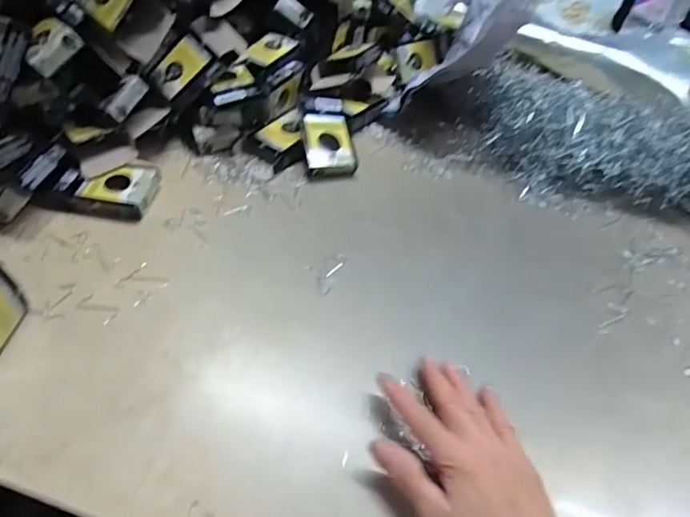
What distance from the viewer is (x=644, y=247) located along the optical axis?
20.74 inches

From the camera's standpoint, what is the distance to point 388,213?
51.6 cm

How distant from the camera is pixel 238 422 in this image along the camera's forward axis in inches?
14.39

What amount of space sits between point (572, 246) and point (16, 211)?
533 millimetres

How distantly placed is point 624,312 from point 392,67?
0.404 metres

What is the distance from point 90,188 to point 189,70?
156 mm

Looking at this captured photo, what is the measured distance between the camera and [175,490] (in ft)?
1.087

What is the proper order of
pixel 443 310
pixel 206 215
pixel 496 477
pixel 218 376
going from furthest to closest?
pixel 206 215 > pixel 443 310 > pixel 218 376 > pixel 496 477

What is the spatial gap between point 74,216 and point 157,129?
0.125 meters

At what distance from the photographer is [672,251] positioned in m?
0.524

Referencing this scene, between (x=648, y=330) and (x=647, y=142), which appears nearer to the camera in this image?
(x=648, y=330)

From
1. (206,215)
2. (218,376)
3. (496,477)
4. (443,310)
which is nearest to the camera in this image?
(496,477)

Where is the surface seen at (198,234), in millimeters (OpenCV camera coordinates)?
(-140, -23, 482)

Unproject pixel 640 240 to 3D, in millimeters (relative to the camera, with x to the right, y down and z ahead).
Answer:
(313, -19, 533)

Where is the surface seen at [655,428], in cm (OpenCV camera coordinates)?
(23.9, 13.1, 38.7)

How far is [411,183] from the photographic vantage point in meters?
0.555

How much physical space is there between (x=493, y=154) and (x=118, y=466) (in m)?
0.486

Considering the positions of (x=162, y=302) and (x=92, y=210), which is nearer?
(x=162, y=302)

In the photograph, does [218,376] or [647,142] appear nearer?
[218,376]

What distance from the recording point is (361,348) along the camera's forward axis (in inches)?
16.34

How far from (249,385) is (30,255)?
23.5 centimetres

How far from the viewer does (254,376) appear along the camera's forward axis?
0.389m

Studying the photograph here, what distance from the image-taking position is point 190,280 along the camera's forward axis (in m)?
0.443
